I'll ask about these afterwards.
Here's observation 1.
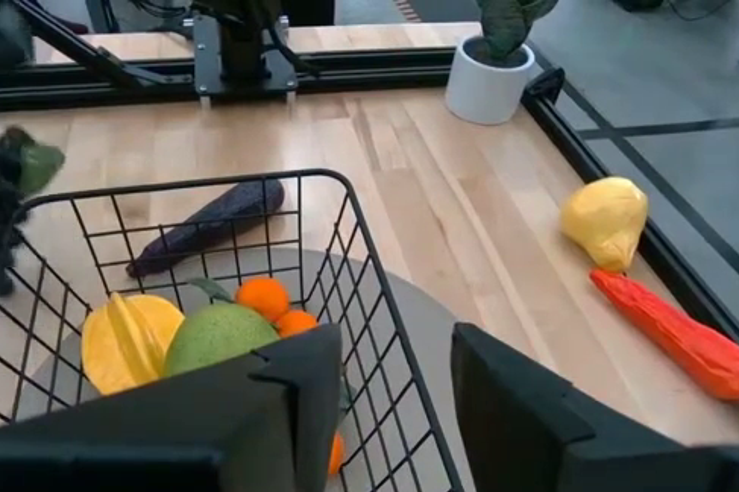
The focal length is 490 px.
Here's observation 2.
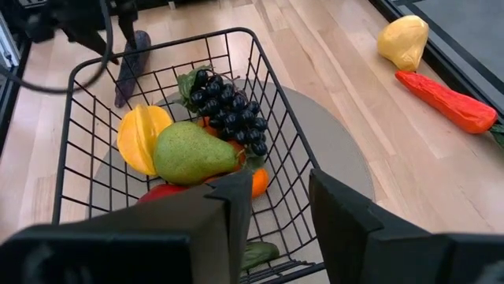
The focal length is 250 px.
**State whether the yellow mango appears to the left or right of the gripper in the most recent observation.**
Left.

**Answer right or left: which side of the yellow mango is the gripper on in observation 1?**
Left.

